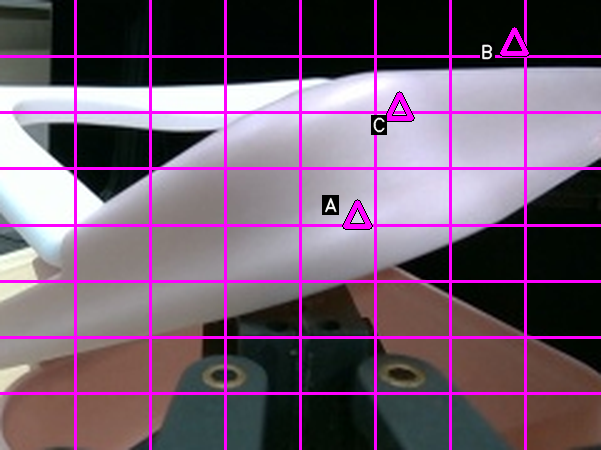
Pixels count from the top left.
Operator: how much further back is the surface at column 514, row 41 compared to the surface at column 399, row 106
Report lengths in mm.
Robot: 771 mm.
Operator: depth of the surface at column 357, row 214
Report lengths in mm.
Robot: 79 mm.
